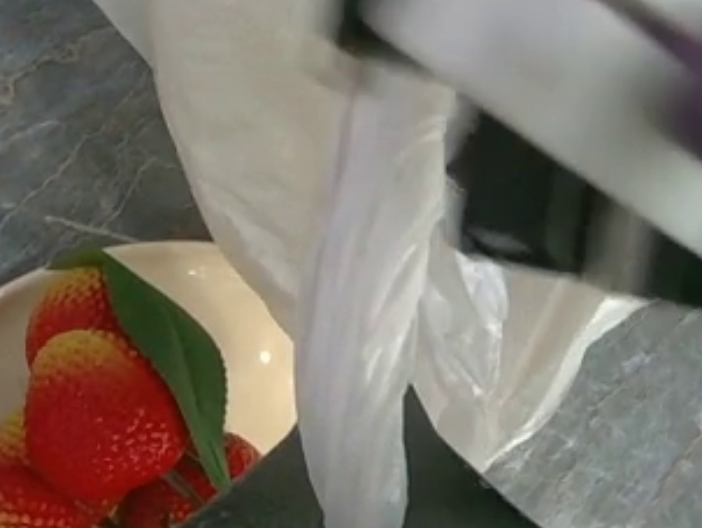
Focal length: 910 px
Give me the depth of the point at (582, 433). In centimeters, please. Its depth is about 36.8 cm.
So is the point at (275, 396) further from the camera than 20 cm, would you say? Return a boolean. true
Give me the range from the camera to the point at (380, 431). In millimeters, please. Roughly 108 mm from the viewpoint.
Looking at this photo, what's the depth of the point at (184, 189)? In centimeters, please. 30.5 cm or so.
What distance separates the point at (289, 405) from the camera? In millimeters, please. Roughly 319 mm from the viewpoint.
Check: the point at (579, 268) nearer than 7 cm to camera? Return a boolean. false
